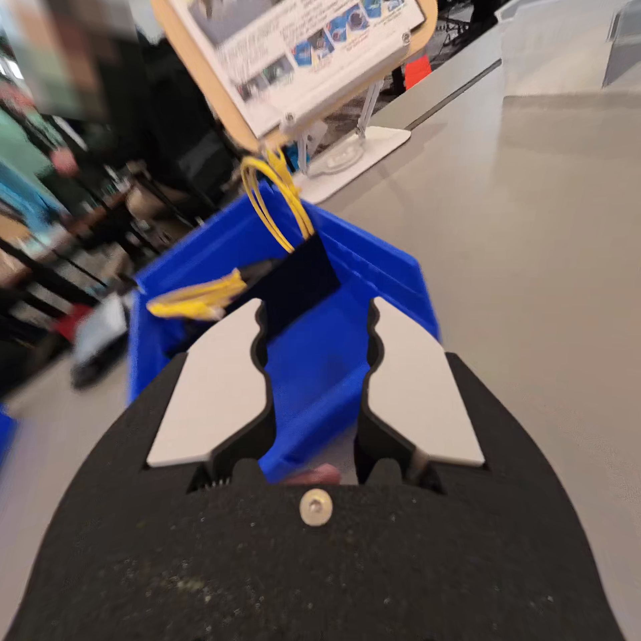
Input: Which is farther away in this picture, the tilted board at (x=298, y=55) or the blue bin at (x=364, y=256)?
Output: The tilted board
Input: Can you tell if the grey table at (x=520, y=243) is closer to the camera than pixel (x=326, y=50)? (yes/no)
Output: Yes
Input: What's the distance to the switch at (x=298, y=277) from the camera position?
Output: ~28.7 centimetres
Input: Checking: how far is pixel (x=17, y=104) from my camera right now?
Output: ~119.5 centimetres
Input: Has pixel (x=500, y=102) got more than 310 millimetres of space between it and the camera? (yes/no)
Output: Yes
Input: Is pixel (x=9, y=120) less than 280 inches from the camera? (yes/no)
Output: Yes
